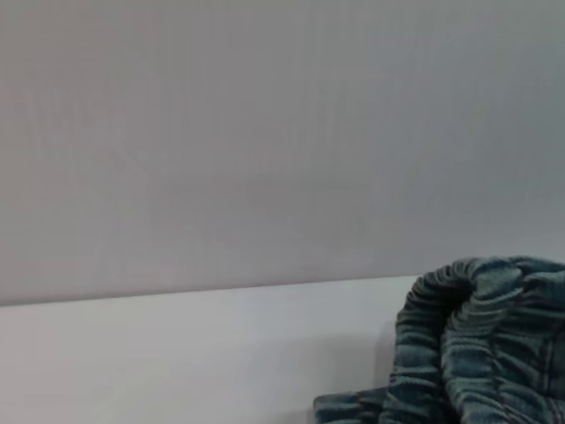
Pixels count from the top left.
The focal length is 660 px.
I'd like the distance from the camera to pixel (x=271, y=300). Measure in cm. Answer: About 38.4 centimeters
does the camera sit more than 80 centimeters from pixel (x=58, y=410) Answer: No
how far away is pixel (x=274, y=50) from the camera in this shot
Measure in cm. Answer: About 27.5 centimeters
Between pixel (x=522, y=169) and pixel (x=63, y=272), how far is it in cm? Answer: About 25.0 centimeters
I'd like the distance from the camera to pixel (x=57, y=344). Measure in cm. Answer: About 36.4 centimeters
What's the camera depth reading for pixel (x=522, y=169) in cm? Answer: About 33.6 centimeters
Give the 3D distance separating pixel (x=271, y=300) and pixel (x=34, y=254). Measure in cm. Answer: About 13.1 centimeters
